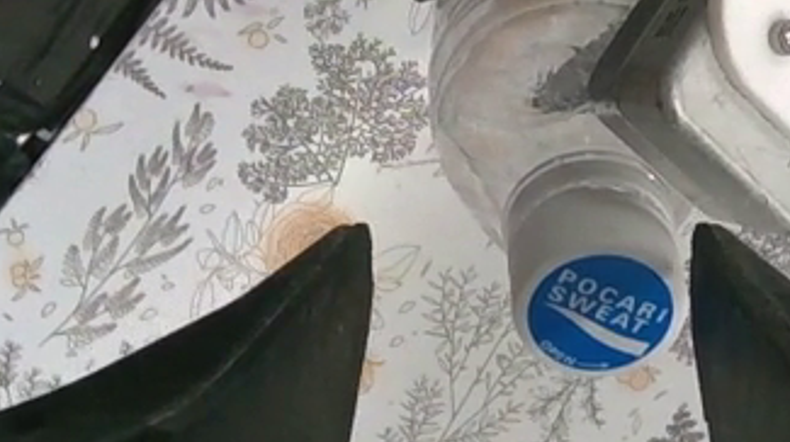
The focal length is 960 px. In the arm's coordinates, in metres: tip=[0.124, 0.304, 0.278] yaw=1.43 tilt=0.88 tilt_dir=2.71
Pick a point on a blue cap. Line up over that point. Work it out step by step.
Blue cap: pixel (599, 304)
Spot straight below the gripper: (329, 146)
Offset right in the picture ≈ 0.015 m
Offset up in the picture ≈ -0.011 m
Picture right, in the arm's axes = (cos(yaw), sin(yaw)) = (cos(1.43), sin(1.43)) = (0.140, 0.990)
Picture up, in the arm's axes = (-sin(yaw), cos(yaw)) = (-0.990, 0.140)
Move = offset right × picture right + offset up × picture up = 0.015 × (0.140, 0.990) + (-0.011) × (-0.990, 0.140) = (0.013, 0.013) m
Goal = tip + move = (0.124, 0.304) + (0.013, 0.013) = (0.137, 0.317) m
Length of the move = √(0.013² + 0.013²) = 0.018 m
Lined up before the move (within 0.02 m)? 0.018 < 0.02, so yes
